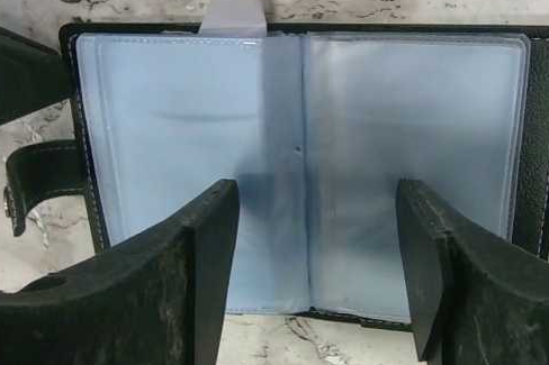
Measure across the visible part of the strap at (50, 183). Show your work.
Real size ≈ 2.8 cm
Edge pixels: (5, 195), (83, 176)
Size in pixels = √((83 − 5)² + (195 − 176)²) = 80 px
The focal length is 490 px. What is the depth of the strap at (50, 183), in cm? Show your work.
Depth = focal length × real size ÷ size in pixels = 490 × 2.8 ÷ 80 = 17.1 cm
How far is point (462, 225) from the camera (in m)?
0.104
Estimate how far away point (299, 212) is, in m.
0.158
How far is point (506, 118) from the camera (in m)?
0.138
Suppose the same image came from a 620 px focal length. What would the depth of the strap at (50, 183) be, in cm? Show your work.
Depth = focal length × real size ÷ size in pixels = 620 × 2.8 ÷ 80 = 21.7 cm
